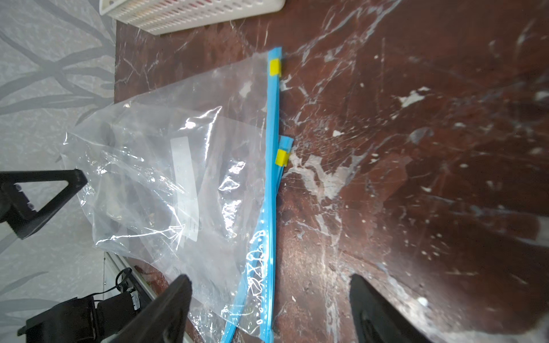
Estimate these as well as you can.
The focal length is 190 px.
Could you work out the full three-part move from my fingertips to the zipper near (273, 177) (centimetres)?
The move is 0.4 centimeters to the right, 0.1 centimeters up and 10.1 centimeters forward.
